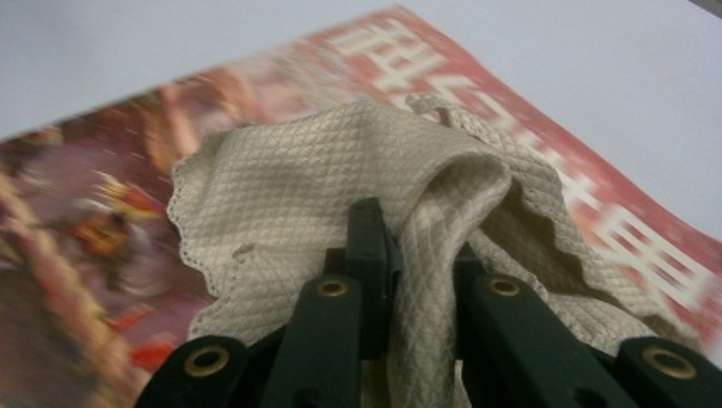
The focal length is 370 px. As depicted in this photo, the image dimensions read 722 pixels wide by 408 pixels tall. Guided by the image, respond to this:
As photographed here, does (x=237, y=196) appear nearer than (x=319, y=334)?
No

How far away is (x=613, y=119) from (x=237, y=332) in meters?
0.19

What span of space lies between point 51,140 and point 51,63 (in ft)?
0.17

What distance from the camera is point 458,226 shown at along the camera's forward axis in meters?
0.08

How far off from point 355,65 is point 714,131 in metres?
0.18

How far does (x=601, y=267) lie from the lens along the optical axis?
0.09 metres

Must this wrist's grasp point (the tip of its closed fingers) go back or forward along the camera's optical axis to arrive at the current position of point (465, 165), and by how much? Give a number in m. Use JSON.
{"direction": "back", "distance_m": 0.026}

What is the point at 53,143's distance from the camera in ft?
0.40

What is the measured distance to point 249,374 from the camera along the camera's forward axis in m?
0.06

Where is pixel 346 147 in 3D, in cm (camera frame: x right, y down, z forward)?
(-0.4, -1.5, 9.6)

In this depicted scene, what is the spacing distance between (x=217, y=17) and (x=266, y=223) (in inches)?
5.33

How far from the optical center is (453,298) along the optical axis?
7.2 cm

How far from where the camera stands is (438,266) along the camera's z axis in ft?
0.24

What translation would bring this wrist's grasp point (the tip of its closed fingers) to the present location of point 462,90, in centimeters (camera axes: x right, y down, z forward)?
(3.5, -5.6, 4.8)

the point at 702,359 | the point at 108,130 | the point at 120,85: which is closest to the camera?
the point at 702,359

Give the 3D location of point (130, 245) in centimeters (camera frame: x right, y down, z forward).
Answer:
(-6.6, 1.2, 10.6)

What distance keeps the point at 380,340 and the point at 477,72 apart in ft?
0.46

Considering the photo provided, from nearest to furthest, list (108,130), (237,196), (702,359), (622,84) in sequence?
(702,359), (237,196), (108,130), (622,84)

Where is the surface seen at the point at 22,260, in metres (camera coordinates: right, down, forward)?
(-0.091, 0.015, 0.099)

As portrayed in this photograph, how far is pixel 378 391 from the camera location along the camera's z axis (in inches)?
3.06

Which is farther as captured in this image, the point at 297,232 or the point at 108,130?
the point at 108,130

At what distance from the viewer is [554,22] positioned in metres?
0.22

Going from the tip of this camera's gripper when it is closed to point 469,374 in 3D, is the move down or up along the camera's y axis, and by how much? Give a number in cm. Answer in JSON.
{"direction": "down", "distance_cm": 2.5}

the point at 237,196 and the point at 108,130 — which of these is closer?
the point at 237,196

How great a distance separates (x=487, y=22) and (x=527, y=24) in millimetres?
25

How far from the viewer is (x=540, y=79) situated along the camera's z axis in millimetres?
186

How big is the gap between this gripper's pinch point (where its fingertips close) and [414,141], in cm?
3.1
